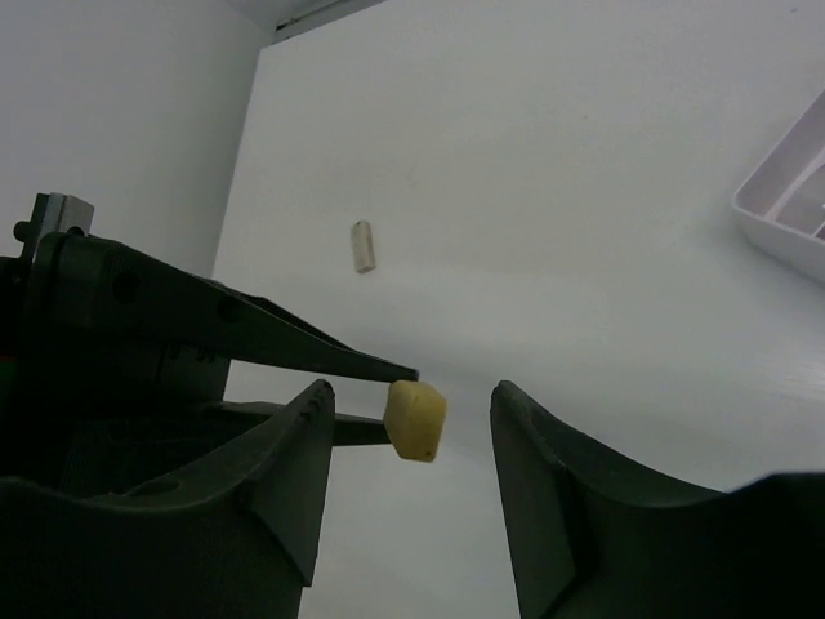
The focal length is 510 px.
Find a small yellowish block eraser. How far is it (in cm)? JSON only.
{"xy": [417, 406], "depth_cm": 16.3}
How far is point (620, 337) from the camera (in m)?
0.364
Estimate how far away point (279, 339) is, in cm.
16.2
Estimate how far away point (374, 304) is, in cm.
52.0
